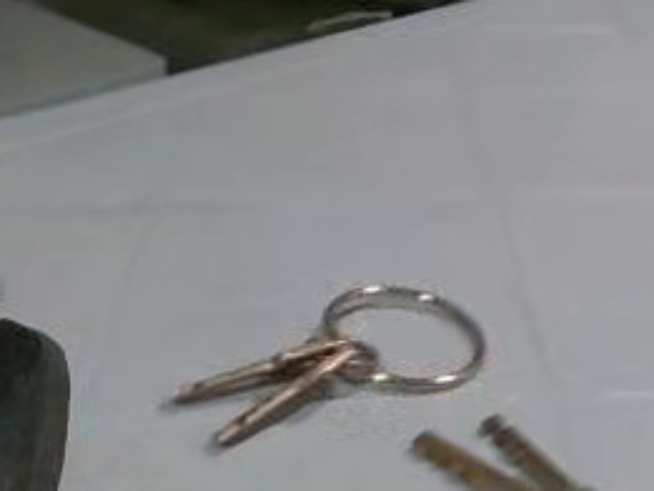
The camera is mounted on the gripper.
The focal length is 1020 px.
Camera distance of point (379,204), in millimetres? 343 millimetres, roughly.
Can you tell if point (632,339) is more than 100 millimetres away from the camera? yes
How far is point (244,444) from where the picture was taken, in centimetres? 22.4 centimetres.
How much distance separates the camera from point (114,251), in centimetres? Approximately 30.2 centimetres.
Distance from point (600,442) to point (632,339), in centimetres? Somewhere around 4.9 centimetres.
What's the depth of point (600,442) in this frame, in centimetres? It's roughly 23.1 centimetres from the lens.
